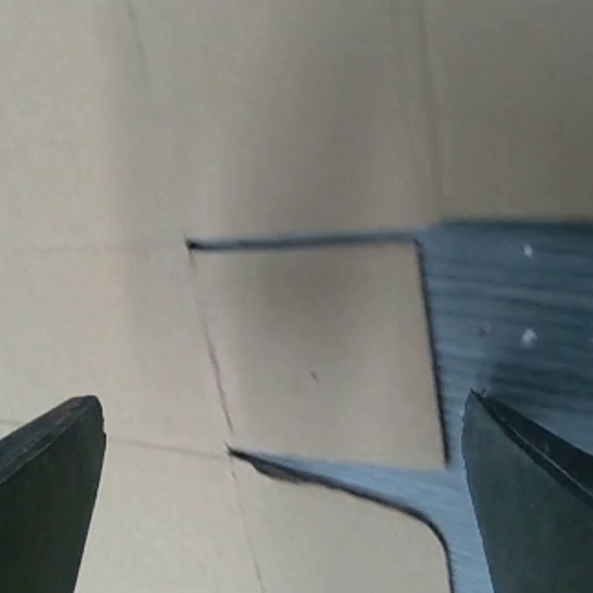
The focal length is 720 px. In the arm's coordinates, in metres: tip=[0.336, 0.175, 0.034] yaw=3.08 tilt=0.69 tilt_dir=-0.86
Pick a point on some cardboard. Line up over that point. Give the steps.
Cardboard: pixel (319, 326)
Where the gripper would land: (326, 365)
Offset right in the picture ≈ -0.002 m
Offset up in the picture ≈ 0.010 m
Picture right, in the arm's axes = (cos(yaw), sin(yaw)) = (cos(3.08), sin(3.08)) = (-0.998, 0.062)
Picture up, in the arm's axes = (-sin(yaw), cos(yaw)) = (-0.062, -0.998)
Move = offset right · picture right + offset up · picture up = -0.002 · (-0.998, 0.062) + 0.010 · (-0.062, -0.998) = (0.001, -0.010) m
Goal = tip + move = (0.336, 0.175) + (0.001, -0.010) = (0.337, 0.165) m
Length of the move = √(0.001² + (-0.010)²) = 0.010 m
Lined up before moving (within 0.02 m)? 0.010 < 0.02, so yes
